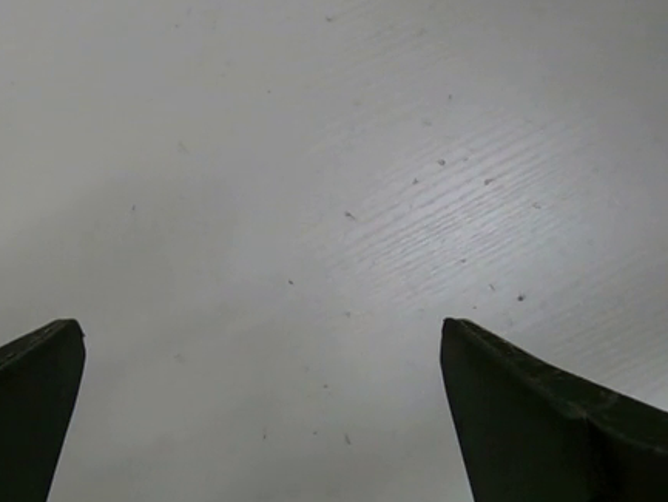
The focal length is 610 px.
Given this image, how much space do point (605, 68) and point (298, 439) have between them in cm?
19.5

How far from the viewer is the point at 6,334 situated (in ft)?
0.80

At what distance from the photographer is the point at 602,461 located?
79 millimetres

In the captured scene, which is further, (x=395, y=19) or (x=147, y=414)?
(x=395, y=19)

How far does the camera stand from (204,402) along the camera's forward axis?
231 millimetres

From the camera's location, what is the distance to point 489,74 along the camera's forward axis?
0.26 meters

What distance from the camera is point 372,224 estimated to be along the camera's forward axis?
24.8cm

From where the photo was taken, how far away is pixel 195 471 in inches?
8.82

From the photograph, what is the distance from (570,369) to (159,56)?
0.722 feet

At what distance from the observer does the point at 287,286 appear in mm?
242

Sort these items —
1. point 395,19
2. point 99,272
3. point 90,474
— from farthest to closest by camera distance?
point 395,19, point 99,272, point 90,474

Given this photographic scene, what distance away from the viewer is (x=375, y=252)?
9.61 inches

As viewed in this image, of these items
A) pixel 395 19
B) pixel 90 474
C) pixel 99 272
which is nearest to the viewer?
pixel 90 474

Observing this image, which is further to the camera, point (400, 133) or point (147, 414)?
point (400, 133)

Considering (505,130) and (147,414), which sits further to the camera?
(505,130)

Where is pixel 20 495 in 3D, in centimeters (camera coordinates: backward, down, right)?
(-11.1, 4.8, -6.1)

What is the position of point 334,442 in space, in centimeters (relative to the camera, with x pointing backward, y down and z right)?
(-22.5, 7.2, 0.0)

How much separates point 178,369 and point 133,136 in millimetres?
107

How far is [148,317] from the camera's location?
24.2 cm

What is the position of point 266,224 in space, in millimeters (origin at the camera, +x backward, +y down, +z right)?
(-250, -11, -29)

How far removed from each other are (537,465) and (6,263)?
236mm

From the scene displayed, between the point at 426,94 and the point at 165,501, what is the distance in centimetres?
19.5

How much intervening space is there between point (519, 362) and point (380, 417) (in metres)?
0.12
